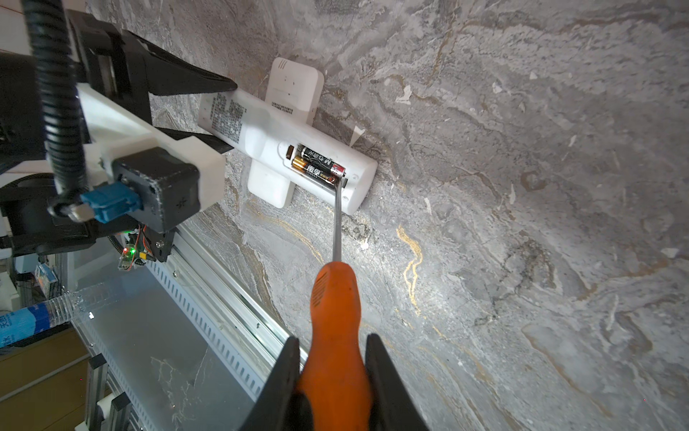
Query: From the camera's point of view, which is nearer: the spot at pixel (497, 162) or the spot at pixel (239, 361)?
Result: the spot at pixel (497, 162)
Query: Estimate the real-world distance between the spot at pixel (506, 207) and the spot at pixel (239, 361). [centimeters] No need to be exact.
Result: 37 centimetres
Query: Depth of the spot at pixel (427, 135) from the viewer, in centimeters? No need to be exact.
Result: 19 centimetres
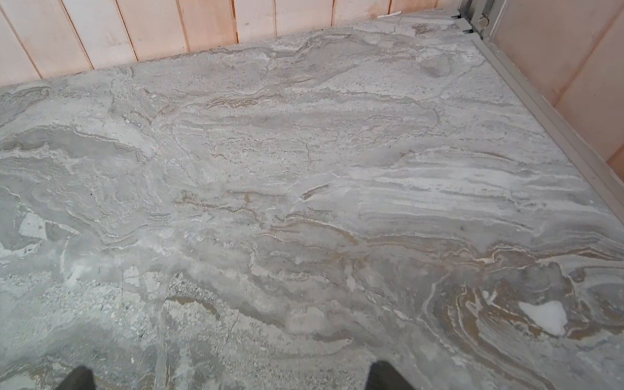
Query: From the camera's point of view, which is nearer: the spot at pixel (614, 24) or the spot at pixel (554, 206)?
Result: the spot at pixel (554, 206)
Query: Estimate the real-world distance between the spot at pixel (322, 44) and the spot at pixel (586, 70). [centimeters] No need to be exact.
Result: 22 centimetres
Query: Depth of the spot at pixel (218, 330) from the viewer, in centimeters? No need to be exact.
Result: 21 centimetres
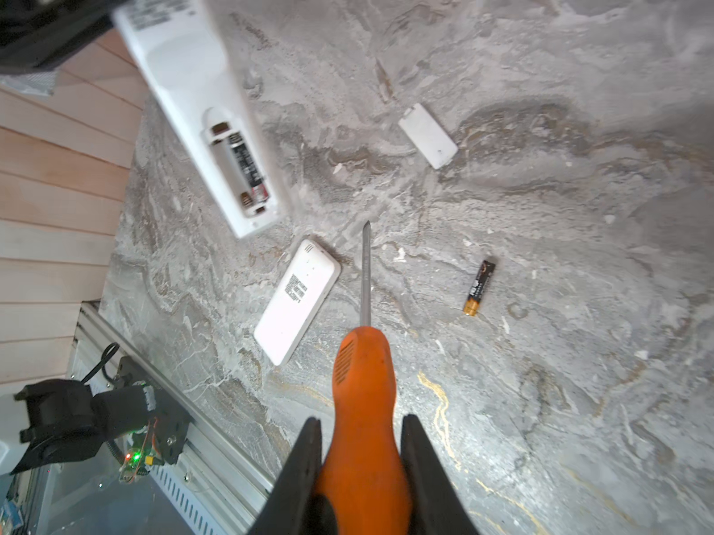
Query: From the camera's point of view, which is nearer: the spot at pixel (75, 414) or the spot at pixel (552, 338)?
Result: the spot at pixel (552, 338)
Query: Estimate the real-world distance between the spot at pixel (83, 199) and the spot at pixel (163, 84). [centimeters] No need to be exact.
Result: 59 centimetres
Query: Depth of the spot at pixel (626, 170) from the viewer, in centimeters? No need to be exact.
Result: 20 centimetres
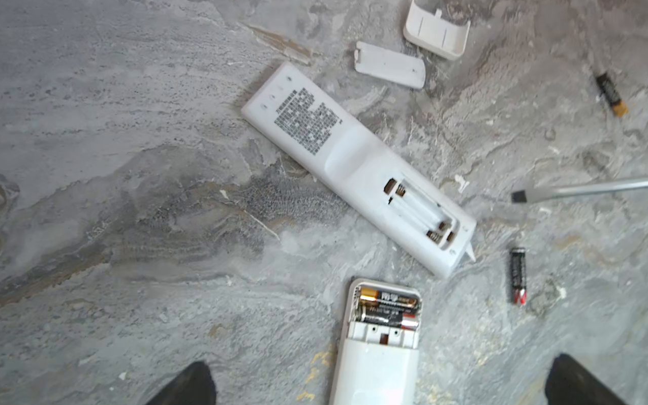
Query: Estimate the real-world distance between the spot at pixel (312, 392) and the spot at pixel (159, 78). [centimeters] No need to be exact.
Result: 22 centimetres
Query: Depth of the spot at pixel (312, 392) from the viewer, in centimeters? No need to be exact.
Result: 23 centimetres
